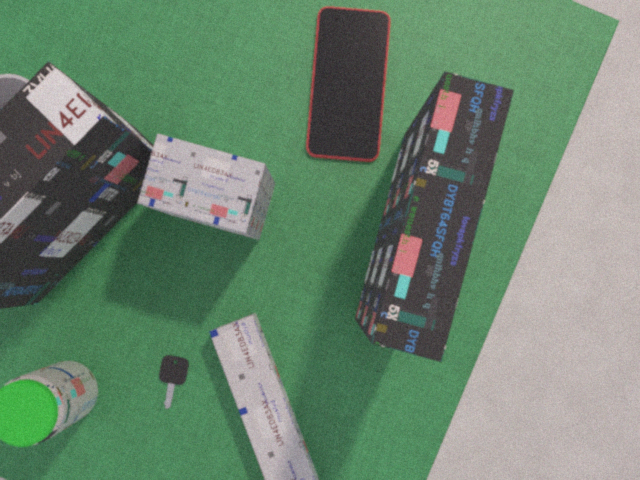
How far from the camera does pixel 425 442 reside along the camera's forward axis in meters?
0.86

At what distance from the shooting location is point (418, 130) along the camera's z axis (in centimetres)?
68.8

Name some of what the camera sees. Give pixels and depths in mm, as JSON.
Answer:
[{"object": "jar", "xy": [45, 402], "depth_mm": 724}, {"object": "key", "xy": [173, 374], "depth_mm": 861}]

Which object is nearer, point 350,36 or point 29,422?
point 29,422

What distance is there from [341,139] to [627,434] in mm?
977

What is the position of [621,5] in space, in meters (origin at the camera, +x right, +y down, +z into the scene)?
(0.551, -0.429, 1.574)

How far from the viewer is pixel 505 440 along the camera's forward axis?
1549 mm

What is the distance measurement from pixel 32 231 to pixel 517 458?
113.0 centimetres

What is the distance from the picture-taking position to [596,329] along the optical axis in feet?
5.10

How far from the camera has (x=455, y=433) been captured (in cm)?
154.9

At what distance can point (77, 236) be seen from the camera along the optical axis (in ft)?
2.57

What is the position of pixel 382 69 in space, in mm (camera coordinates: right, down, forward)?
(63, -172, 866)

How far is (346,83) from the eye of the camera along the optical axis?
0.87 metres

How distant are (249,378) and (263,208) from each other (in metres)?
0.16

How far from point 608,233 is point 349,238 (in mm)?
849

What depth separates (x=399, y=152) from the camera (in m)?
0.87

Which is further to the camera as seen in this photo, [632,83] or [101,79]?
[632,83]
